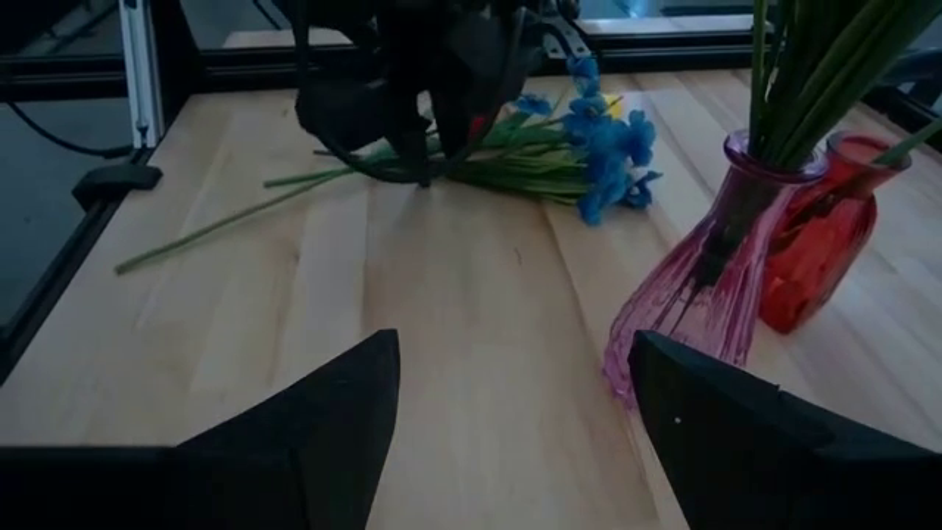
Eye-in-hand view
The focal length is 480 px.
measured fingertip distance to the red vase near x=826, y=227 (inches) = 9
